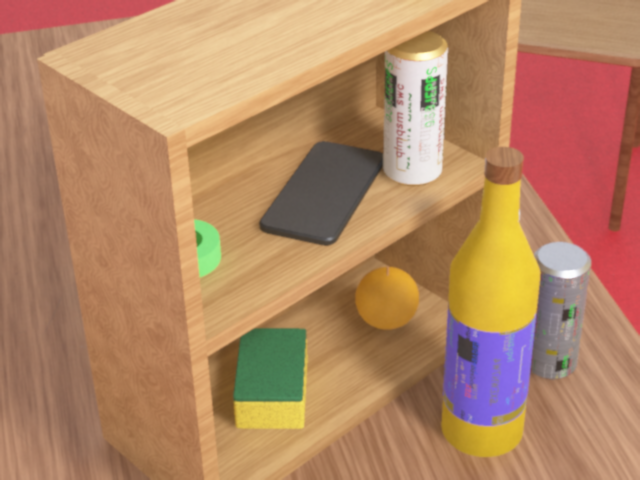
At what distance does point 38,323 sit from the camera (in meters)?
1.296

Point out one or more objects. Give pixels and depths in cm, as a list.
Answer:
- can (559,309): 115.5 cm
- sponge (271,378): 114.0 cm

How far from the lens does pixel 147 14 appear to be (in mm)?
981

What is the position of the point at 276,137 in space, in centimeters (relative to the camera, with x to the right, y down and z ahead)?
(-4.0, -9.5, 115.1)

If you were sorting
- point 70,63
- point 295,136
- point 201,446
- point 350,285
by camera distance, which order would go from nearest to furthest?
point 70,63 < point 201,446 < point 295,136 < point 350,285

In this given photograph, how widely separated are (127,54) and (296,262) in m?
0.226

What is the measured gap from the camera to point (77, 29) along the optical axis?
183.6 centimetres

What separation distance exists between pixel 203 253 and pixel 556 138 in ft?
7.669

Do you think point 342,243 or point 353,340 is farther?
point 353,340

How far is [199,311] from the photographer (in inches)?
36.75

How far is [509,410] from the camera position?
110.3cm

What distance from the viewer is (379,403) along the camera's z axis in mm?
1179

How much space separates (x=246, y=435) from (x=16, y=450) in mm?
215

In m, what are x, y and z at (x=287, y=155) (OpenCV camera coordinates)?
(-0.031, -0.079, 1.165)

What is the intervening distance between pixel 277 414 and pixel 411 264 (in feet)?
0.845

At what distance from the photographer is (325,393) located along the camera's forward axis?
1.181m

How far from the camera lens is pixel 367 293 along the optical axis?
1224 millimetres

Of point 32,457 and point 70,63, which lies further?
point 32,457
